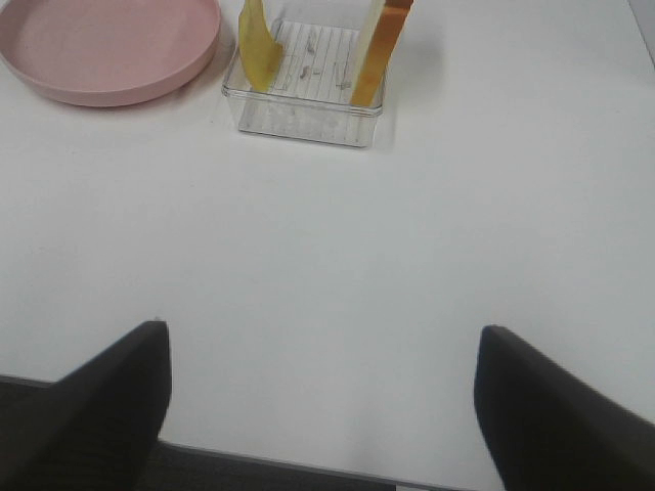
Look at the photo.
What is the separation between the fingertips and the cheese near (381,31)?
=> 33.9cm
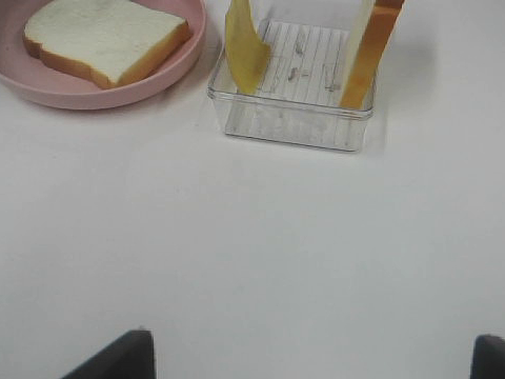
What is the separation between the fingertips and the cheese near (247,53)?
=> 40.4cm
